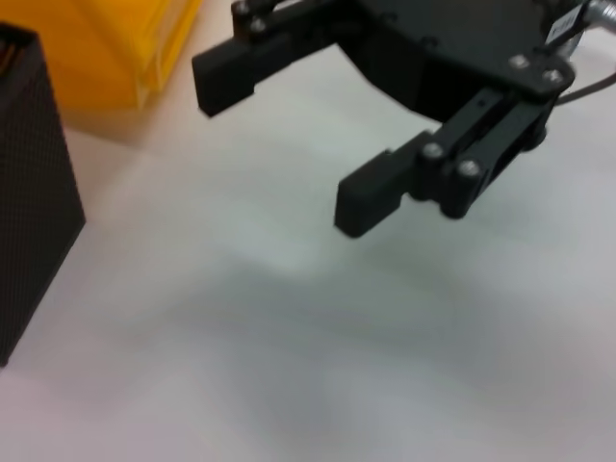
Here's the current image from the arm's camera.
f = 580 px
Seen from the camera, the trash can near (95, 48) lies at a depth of 23.4 cm.
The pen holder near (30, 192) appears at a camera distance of 19.0 cm.
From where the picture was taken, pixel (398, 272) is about 27.6 cm away.
